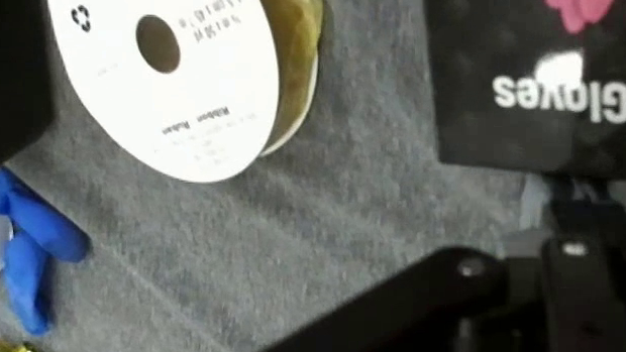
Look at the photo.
Between the point at (475, 148) and the point at (364, 330), the nearer to the camera turns out to be the point at (364, 330).
From the viewpoint of this photo, the point at (380, 191) is 0.256 meters away.
The z-distance from the camera to the point at (387, 88) is 0.237 meters.
